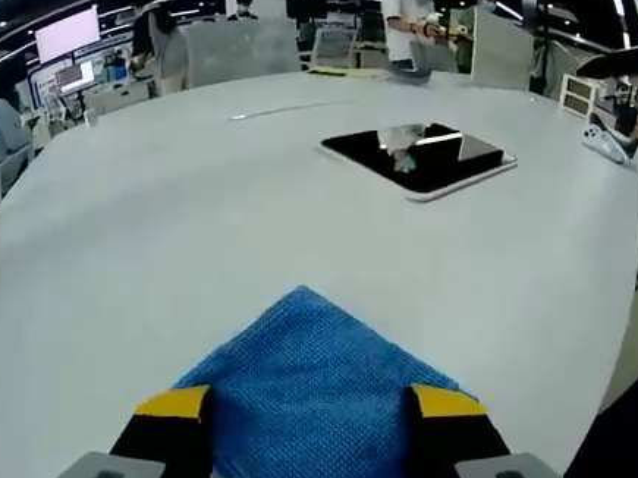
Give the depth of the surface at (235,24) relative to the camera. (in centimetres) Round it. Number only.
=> 101
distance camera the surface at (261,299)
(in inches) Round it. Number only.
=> 7
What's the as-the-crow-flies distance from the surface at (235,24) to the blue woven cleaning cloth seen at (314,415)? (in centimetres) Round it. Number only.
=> 135
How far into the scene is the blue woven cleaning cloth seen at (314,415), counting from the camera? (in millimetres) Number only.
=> 101
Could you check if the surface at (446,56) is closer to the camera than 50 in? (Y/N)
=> N
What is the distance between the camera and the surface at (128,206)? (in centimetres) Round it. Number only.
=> 27
